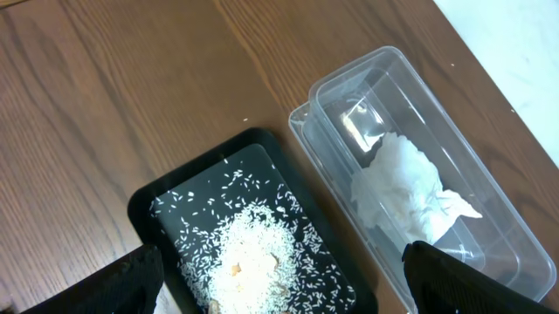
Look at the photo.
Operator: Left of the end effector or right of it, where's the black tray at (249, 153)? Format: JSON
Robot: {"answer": "left"}
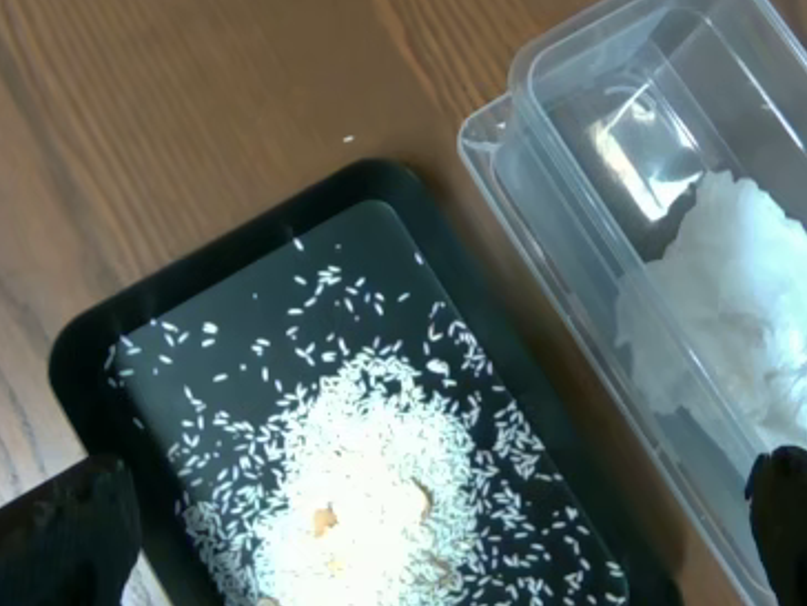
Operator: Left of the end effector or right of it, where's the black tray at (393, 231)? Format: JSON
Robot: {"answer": "left"}
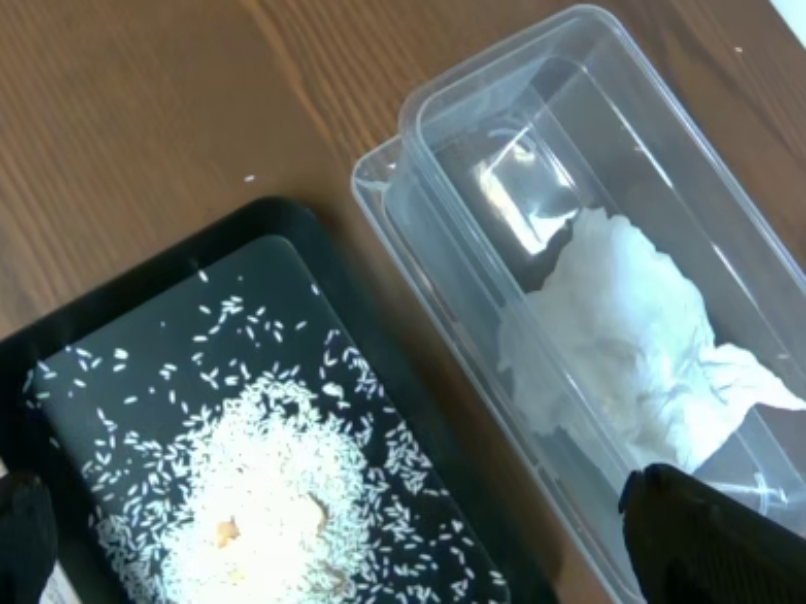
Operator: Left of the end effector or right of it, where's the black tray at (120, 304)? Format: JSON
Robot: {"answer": "left"}
